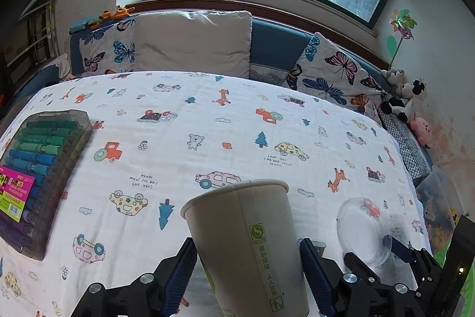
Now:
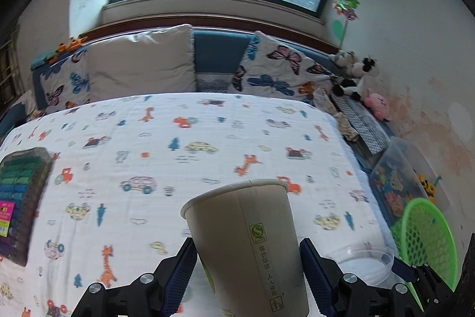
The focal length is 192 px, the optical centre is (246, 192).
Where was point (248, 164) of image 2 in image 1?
[339, 180]
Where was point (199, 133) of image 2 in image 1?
[286, 133]
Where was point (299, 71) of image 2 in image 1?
[353, 81]
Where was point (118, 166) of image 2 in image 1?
[191, 153]
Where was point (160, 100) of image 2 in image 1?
[235, 84]
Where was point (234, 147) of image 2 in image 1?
[323, 157]
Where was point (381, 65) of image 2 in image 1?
[429, 91]
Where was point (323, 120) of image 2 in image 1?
[389, 142]
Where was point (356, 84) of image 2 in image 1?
[404, 104]
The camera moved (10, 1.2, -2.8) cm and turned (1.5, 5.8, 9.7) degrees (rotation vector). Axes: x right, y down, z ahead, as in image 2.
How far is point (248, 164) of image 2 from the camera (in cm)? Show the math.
Match in image 1: (339, 180)
Lens distortion: too large to triangulate
Estimated depth ≈ 29.7 cm
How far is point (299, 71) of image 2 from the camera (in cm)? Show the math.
Match in image 1: (353, 81)
Lens distortion: too large to triangulate
Estimated depth ≈ 90.5 cm
